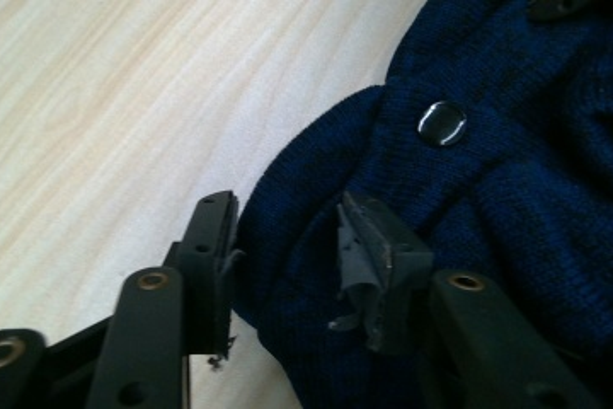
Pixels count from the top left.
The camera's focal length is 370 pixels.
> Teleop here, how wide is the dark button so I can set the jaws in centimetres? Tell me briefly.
Close to 1.0 cm.
